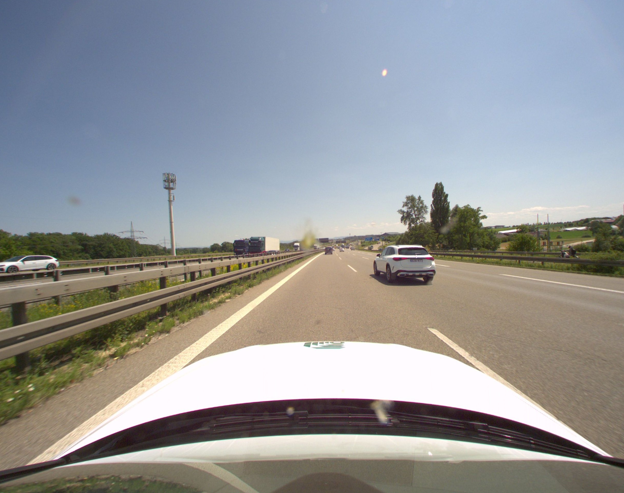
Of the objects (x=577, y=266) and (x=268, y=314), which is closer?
(x=268, y=314)

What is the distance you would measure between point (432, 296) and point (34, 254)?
195ft

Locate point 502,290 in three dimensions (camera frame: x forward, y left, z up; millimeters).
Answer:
(8288, -6515, -1470)

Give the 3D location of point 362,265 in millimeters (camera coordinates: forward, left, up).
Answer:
(21031, -4289, -1598)

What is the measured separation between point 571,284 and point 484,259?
13667 millimetres

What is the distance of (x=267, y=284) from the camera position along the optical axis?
1067 centimetres

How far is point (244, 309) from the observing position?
6414 millimetres

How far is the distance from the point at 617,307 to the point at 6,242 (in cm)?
6368

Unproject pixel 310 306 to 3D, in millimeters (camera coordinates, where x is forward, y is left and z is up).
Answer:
(6536, 25, -1554)

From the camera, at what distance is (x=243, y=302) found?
7175 mm

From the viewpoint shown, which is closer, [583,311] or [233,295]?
[583,311]

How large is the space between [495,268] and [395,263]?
11.0 m

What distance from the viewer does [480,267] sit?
17.2 metres

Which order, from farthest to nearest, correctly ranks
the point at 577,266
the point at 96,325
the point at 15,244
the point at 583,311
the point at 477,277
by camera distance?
1. the point at 15,244
2. the point at 577,266
3. the point at 477,277
4. the point at 583,311
5. the point at 96,325

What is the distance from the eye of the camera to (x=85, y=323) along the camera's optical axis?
11.9 feet

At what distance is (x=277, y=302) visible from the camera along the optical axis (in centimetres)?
719

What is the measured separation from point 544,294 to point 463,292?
7.18 ft

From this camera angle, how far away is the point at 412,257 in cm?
889

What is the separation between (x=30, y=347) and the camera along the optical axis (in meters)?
2.94

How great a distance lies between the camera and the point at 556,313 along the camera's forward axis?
5305 mm

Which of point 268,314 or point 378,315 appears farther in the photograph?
point 268,314

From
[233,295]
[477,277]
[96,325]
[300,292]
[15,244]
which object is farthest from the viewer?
[15,244]

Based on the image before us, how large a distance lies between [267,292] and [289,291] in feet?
2.51
